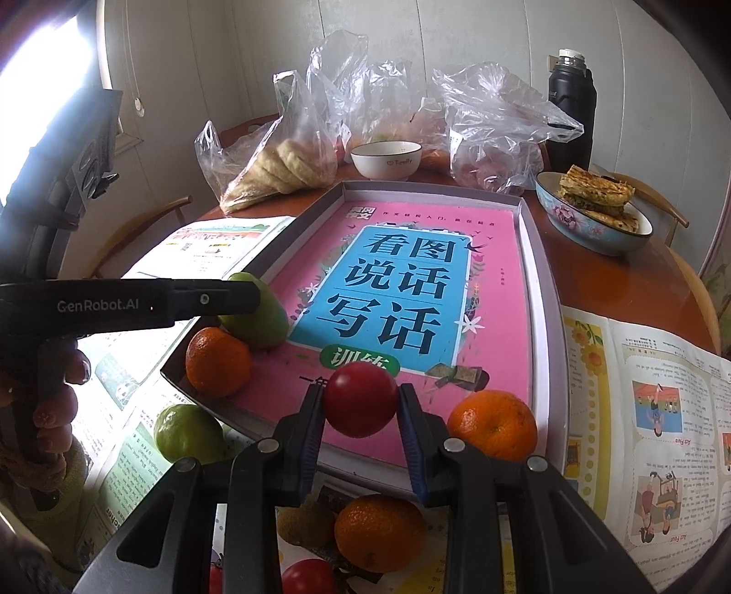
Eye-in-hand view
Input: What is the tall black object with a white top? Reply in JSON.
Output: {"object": "thermos flask"}
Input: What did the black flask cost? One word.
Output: Unknown
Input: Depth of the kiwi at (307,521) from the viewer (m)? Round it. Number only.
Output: 0.10
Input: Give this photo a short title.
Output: Gripper Sorting Fruit
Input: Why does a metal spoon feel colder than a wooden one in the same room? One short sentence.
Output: Metal conducts heat away from your hand faster than wood does.
